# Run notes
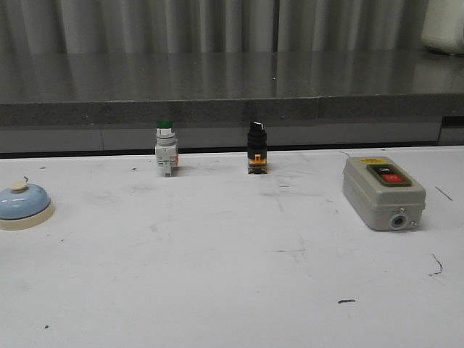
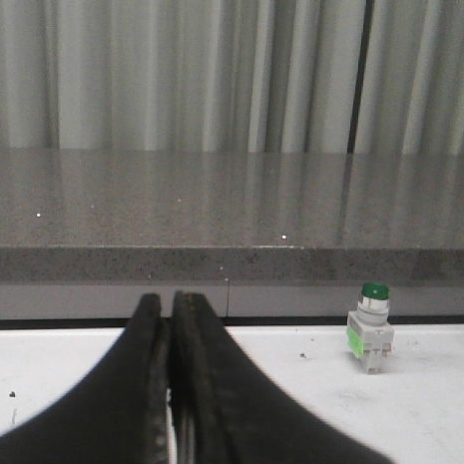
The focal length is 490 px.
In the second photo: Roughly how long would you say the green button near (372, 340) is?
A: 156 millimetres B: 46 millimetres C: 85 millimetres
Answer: C
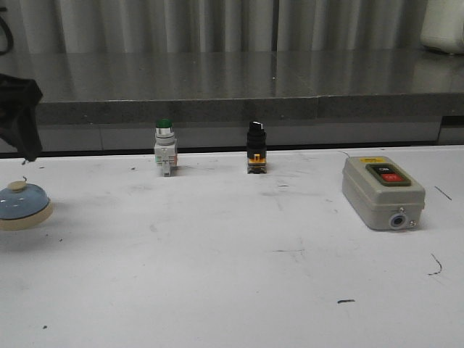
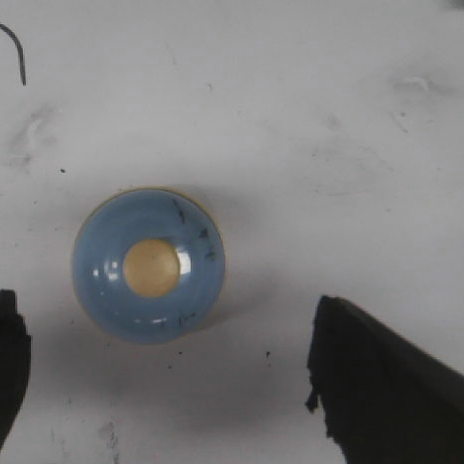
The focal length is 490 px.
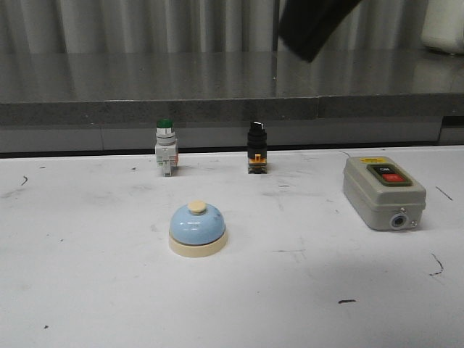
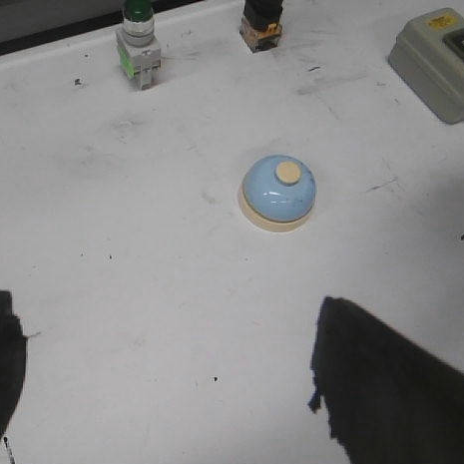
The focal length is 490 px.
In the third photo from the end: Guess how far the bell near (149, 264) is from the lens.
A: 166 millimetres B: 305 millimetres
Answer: A
